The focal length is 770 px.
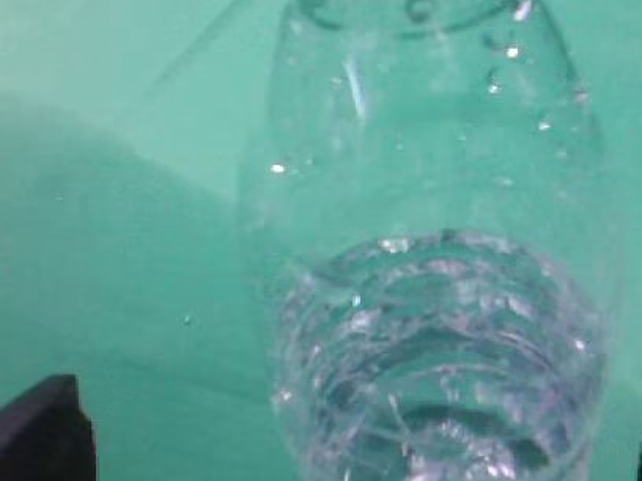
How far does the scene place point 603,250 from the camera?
0.257 m

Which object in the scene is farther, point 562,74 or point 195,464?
point 562,74

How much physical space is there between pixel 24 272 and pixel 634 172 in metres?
0.229

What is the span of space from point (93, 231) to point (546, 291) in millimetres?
171

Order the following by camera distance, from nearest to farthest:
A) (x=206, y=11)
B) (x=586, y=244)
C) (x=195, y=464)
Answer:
(x=195, y=464) < (x=586, y=244) < (x=206, y=11)

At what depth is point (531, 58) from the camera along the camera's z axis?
0.351m

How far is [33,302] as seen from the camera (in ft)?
0.921

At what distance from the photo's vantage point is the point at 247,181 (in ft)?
1.030

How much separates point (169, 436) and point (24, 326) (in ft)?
0.247

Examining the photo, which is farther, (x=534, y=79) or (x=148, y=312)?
(x=534, y=79)

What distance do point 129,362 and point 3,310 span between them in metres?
0.057

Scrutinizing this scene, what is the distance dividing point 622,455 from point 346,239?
180 millimetres

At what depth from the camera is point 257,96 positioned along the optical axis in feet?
1.178

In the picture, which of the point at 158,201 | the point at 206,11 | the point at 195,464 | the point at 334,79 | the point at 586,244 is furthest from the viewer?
the point at 206,11

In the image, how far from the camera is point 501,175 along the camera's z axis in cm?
29.4

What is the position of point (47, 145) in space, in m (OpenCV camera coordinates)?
(-0.121, -0.043, 0.351)

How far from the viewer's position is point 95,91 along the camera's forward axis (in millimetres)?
381

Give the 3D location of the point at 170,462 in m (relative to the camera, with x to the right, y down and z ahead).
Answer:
(-0.042, 0.063, 0.226)

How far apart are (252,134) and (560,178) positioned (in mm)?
133

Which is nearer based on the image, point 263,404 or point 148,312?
point 263,404

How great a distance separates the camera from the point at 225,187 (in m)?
0.313

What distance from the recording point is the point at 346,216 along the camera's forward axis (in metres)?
0.290

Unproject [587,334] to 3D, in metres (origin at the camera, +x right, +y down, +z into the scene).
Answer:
(0.081, 0.028, 0.232)
